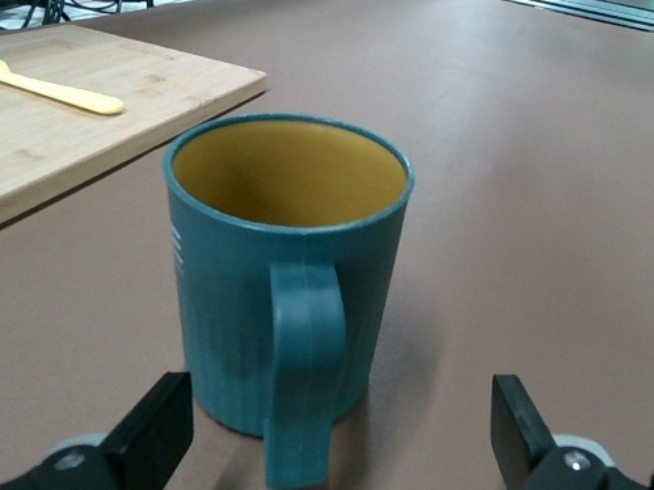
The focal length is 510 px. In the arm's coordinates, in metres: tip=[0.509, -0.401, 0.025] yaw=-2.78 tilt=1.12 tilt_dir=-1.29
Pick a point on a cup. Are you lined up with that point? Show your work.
Cup: at (287, 286)
Where the gripper would land, going straight down: (335, 448)
Offset right in the picture ~ -0.019 m
Offset up in the picture ~ -0.009 m (measured parallel to the ground, though from here the point appears above the landing spot)
Picture right, in the arm's axes = (cos(yaw), sin(yaw)) = (cos(-2.78), sin(-2.78)) = (-0.935, -0.354)
Picture up, in the arm's axes = (-sin(yaw), cos(yaw)) = (0.354, -0.935)
Move = offset right * picture right + offset up * picture up = -0.019 * (-0.935, -0.354) + (-0.009) * (0.354, -0.935) = (0.015, 0.015) m
Target = tip + move = (0.509, -0.401) + (0.015, 0.015) = (0.524, -0.386) m
Distance to move = sqrt(0.015**2 + 0.015**2) = 0.021 m
Lined up (within 0.02 m)? 0.021 >= 0.02, so no
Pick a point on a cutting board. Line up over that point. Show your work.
Cutting board: at (71, 129)
Where the gripper would land, going straight down: (335, 448)
Offset right in the picture ~ -0.187 m
Offset up in the picture ~ 0.200 m
Picture right, in the arm's axes = (cos(yaw), sin(yaw)) = (cos(-2.78), sin(-2.78)) = (-0.935, -0.354)
Picture up, in the arm's axes = (-sin(yaw), cos(yaw)) = (0.354, -0.935)
Move = offset right * picture right + offset up * picture up = -0.187 * (-0.935, -0.354) + 0.200 * (0.354, -0.935) = (0.246, -0.121) m
Target = tip + move = (0.509, -0.401) + (0.246, -0.121) = (0.755, -0.522) m
Distance to move = sqrt(0.246**2 + (-0.121)**2) = 0.274 m
Lined up before the move (within 0.02 m)? 0.274 >= 0.02, so no
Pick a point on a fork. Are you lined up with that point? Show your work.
Fork: at (39, 85)
Where the gripper would land, going straight down: (335, 448)
Offset right in the picture ~ -0.234 m
Offset up in the picture ~ 0.252 m
Picture right, in the arm's axes = (cos(yaw), sin(yaw)) = (cos(-2.78), sin(-2.78)) = (-0.935, -0.354)
Picture up, in the arm's axes = (-sin(yaw), cos(yaw)) = (0.354, -0.935)
Move = offset right * picture right + offset up * picture up = -0.234 * (-0.935, -0.354) + 0.252 * (0.354, -0.935) = (0.308, -0.153) m
Target = tip + move = (0.509, -0.401) + (0.308, -0.153) = (0.817, -0.554) m
Distance to move = sqrt(0.308**2 + (-0.153)**2) = 0.344 m
Lined up (within 0.02 m)? 0.344 >= 0.02, so no
